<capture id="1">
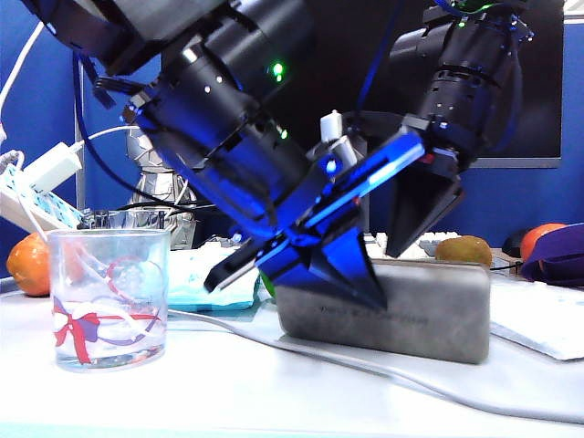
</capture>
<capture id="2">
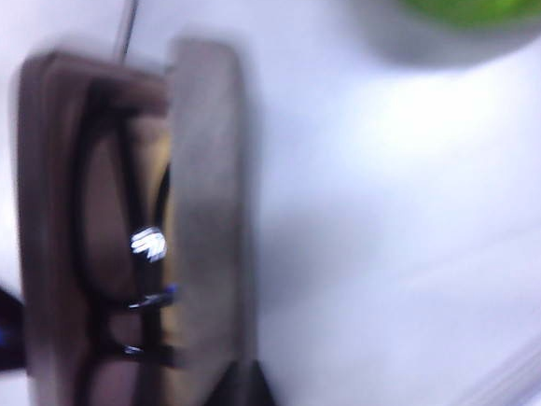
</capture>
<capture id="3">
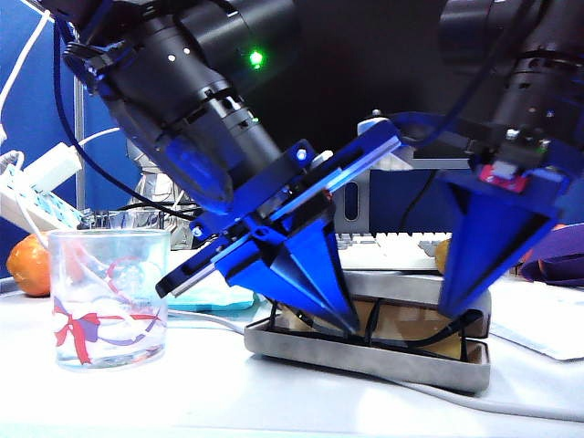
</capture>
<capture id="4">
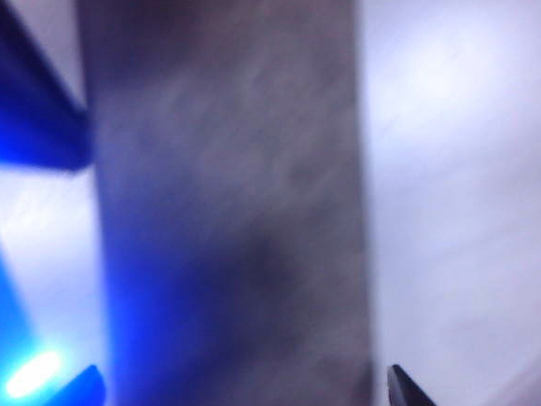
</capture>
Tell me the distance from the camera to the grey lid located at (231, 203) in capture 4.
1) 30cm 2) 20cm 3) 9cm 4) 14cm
4

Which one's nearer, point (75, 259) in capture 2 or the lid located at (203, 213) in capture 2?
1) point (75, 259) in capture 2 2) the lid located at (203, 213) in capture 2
2

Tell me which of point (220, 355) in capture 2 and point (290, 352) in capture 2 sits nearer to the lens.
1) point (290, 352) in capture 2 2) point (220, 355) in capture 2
2

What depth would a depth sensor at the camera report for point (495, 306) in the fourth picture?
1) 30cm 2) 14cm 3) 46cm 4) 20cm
2

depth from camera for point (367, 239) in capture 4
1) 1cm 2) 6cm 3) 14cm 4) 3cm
3

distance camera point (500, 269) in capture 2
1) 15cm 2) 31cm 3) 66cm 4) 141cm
1

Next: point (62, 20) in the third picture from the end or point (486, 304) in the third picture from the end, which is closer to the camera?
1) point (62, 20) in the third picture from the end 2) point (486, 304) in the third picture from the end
2

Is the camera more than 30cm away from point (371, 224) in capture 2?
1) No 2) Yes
1

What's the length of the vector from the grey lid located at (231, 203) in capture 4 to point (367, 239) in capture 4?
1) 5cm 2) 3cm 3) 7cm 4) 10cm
1

